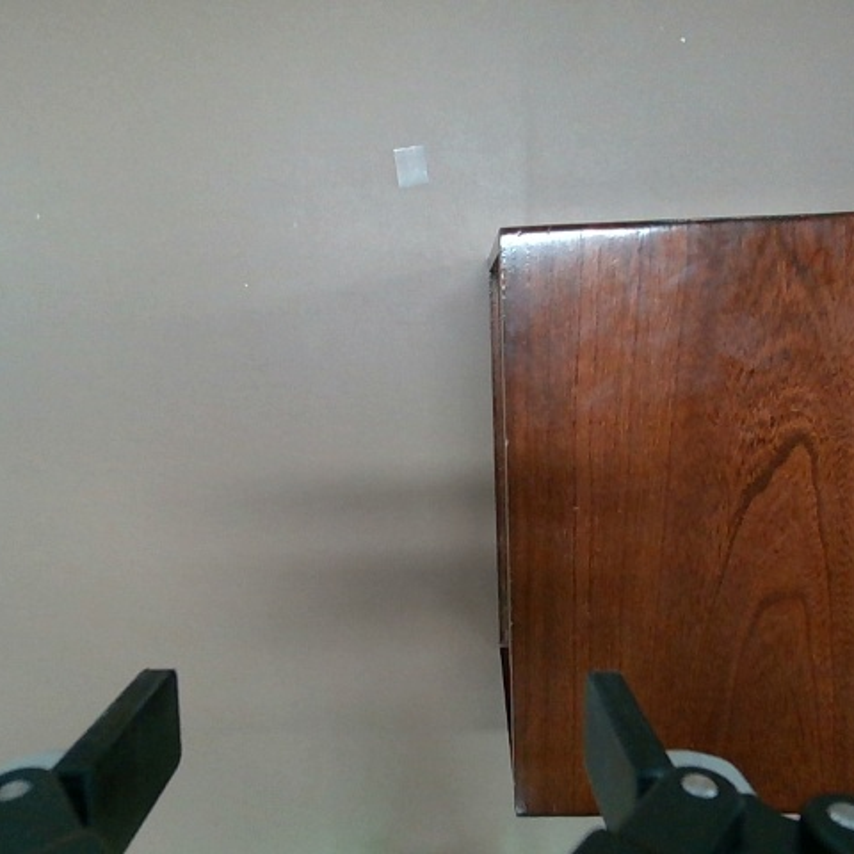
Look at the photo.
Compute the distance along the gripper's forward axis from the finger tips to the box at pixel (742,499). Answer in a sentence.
Along the tool axis, the box at pixel (742,499) sits beyond the tool tip by 8.4 inches.

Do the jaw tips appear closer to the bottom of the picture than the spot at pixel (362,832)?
No.

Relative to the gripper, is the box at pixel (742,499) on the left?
no

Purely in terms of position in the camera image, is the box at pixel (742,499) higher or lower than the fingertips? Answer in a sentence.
The box at pixel (742,499) is higher in the camera image.

